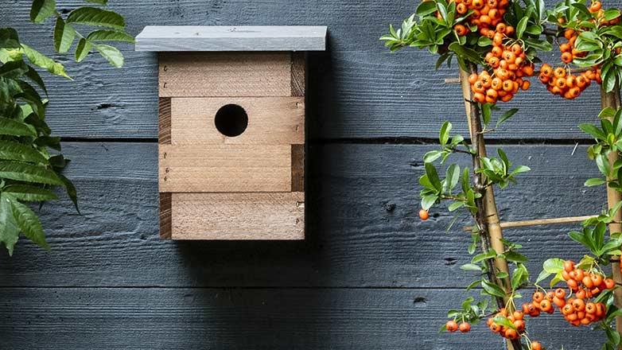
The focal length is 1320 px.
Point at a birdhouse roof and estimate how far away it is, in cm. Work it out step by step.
Position in the image: (232, 38)
Edges: (137, 38), (324, 36)
Apparent size = √((324 − 137)² + (38 − 36)²) = 187 px
Real size ≈ 20.0 cm
Depth = focal length × real size / apparent size = 1320 × 20.0 / 187 = 141.2 cm
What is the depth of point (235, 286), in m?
1.607
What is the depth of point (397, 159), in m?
1.570
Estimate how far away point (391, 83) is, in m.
1.558
